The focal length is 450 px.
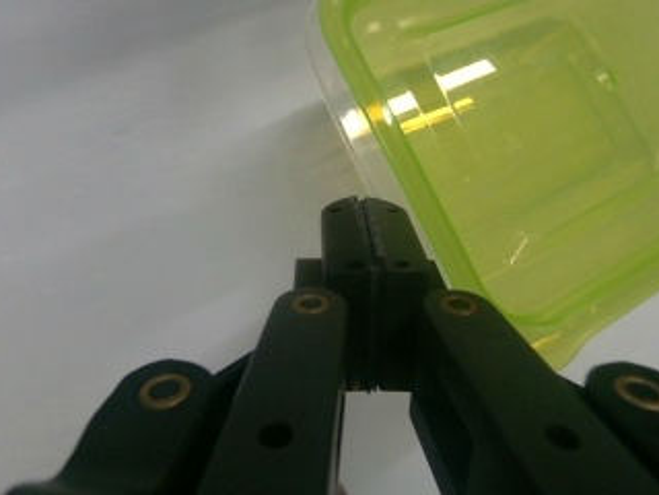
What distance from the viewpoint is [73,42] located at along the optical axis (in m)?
0.14

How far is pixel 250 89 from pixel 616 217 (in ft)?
0.52

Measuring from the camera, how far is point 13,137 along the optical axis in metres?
0.13

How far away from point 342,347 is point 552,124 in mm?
162

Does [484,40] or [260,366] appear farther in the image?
[484,40]

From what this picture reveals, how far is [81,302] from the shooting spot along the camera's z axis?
0.402ft

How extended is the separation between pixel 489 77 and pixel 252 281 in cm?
12.6

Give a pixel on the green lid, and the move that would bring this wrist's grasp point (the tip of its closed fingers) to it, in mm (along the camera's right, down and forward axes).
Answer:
(563, 143), offset (92, -39, 77)

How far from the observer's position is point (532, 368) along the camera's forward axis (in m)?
0.06

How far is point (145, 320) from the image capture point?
12.5cm

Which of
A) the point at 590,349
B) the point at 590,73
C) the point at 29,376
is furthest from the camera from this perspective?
the point at 590,73

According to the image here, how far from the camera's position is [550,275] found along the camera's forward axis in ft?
0.59

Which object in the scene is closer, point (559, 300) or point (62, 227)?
point (62, 227)

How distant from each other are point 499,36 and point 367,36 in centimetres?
5.7

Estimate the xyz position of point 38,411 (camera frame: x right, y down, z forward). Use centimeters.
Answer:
(-7.5, 4.2, 11.5)

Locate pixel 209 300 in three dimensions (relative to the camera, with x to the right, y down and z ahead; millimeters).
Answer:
(-35, 15, 131)

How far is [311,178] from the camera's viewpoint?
14.6 centimetres

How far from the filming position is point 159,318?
126 millimetres
